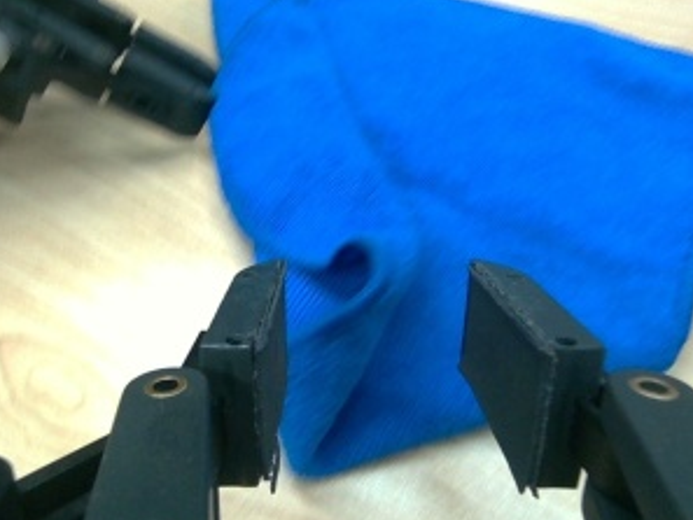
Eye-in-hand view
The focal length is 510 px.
the spot at pixel (x=82, y=399) camera distance: 6.2 in.
deeper of the spot at pixel (x=75, y=427) and the spot at pixel (x=591, y=204): The spot at pixel (x=591, y=204).
the spot at pixel (x=304, y=460) z distance from camera: 5.4 in.
the spot at pixel (x=192, y=31) depth from viewpoint: 11.7 in.
the spot at pixel (x=64, y=234) depth estimate: 8.0 in.
the spot at pixel (x=304, y=460) to the spot at pixel (x=75, y=427) straight line: 2.9 in.
